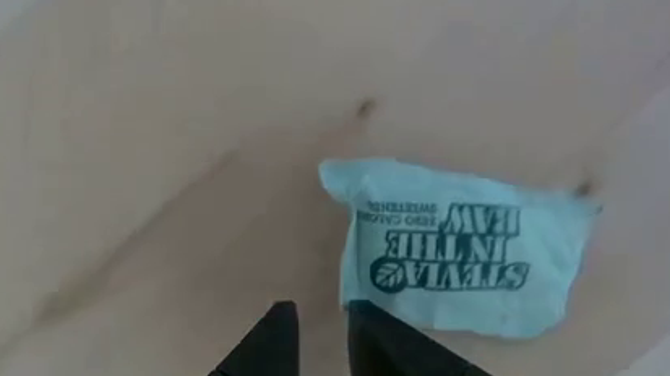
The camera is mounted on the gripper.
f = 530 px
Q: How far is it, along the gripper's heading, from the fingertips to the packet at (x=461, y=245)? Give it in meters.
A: The packet at (x=461, y=245) is 0.008 meters ahead.
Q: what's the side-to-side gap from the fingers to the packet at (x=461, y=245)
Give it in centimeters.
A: Something like 3.1 centimeters right.
